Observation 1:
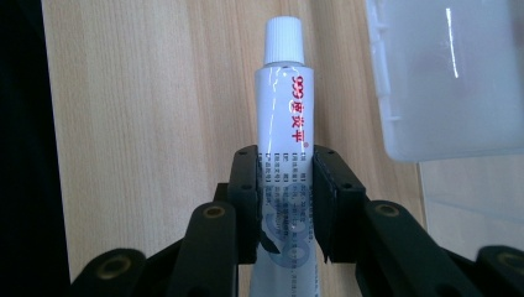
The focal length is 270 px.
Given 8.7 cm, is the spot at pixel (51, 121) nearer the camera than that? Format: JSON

{"answer": false}

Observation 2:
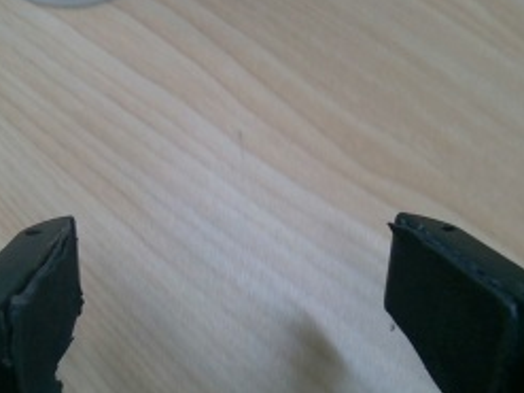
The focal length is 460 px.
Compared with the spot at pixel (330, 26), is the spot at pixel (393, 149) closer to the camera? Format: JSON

{"answer": true}

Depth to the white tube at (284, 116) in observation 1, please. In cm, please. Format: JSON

{"answer_cm": 9.5}

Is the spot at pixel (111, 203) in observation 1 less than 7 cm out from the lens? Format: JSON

{"answer": false}

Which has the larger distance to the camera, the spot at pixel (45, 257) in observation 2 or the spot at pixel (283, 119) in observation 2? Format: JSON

{"answer": "spot at pixel (283, 119) in observation 2"}

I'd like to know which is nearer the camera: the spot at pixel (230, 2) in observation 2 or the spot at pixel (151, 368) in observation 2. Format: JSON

{"answer": "spot at pixel (151, 368) in observation 2"}

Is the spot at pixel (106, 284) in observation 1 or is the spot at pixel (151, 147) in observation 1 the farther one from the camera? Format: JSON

{"answer": "spot at pixel (151, 147) in observation 1"}

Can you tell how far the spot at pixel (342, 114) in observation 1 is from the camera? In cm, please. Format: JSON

{"answer_cm": 15.2}

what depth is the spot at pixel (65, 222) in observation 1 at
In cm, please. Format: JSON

{"answer_cm": 14.9}

